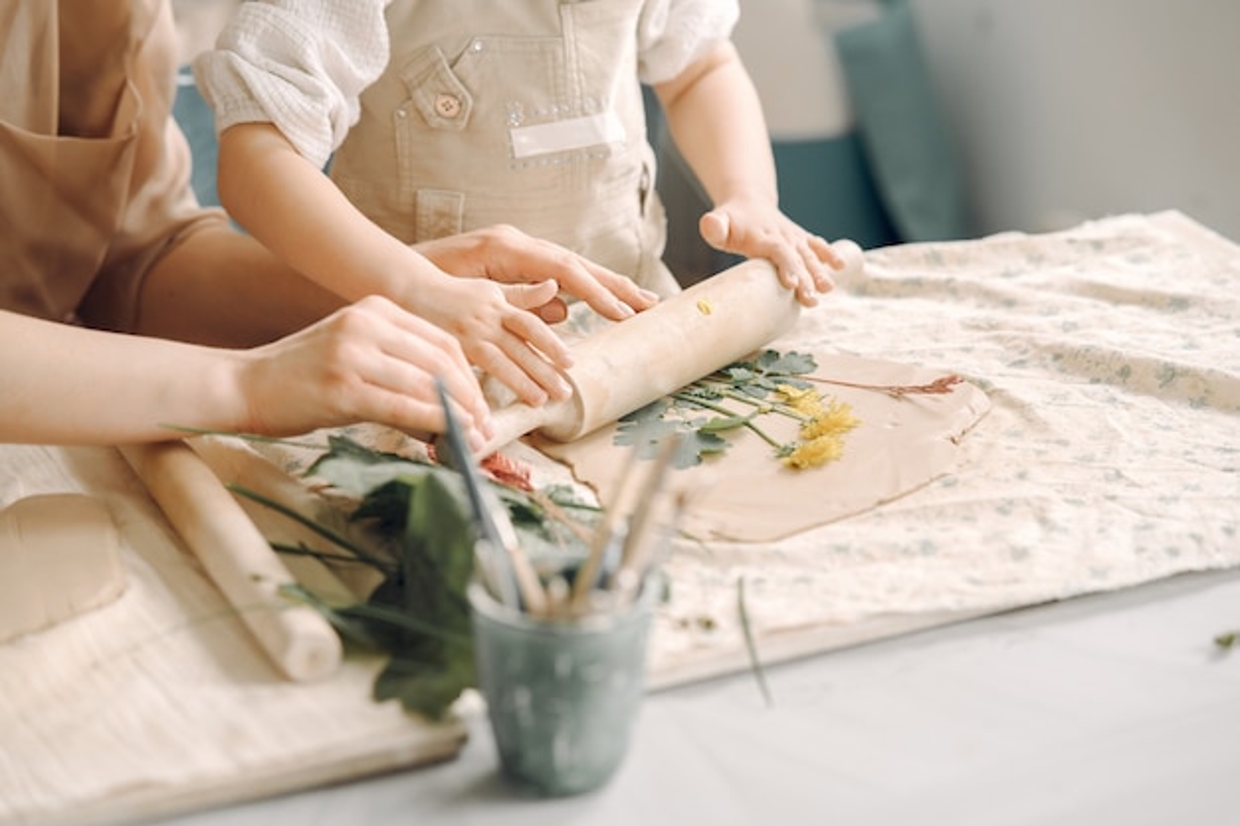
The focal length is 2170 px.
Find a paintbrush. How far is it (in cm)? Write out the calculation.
Location: (492, 527)
Endpoints: (436, 379), (529, 613)
Apparent span = sqrt((529 - 436)^2 + (613 - 379)^2) = 252 px
True span ≈ 12.6 cm
Depth = focal length * true span / apparent span = 2170 * 12.6 / 252 = 108.5 cm
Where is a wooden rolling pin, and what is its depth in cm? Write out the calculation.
Location: (666, 349)
Endpoints: (484, 452), (856, 246)
Apparent span = sqrt((856 - 484)^2 + (452 - 246)^2) = 425 px
True span ≈ 30.0 cm
Depth = focal length * true span / apparent span = 2170 * 30.0 / 425 = 153.2 cm
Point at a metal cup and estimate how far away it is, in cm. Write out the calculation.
Location: (561, 690)
Endpoints: (559, 619), (563, 795)
Apparent span = sqrt((563 - 559)^2 + (795 - 619)^2) = 176 px
True span ≈ 8.8 cm
Depth = focal length * true span / apparent span = 2170 * 8.8 / 176 = 108.5 cm
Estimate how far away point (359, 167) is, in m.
1.75
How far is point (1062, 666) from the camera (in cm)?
123.7
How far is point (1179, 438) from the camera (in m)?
1.49
